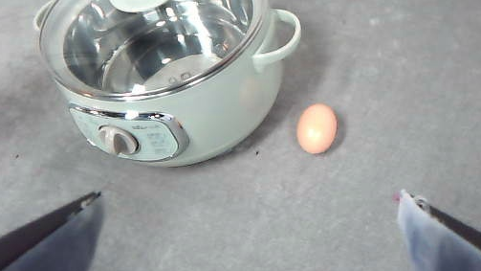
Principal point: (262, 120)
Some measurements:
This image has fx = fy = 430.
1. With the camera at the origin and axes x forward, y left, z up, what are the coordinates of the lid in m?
(0.511, 0.126, 0.118)
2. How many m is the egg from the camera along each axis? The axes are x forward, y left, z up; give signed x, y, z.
(0.456, -0.058, -0.007)
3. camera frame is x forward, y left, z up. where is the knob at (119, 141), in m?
(0.410, 0.136, -0.020)
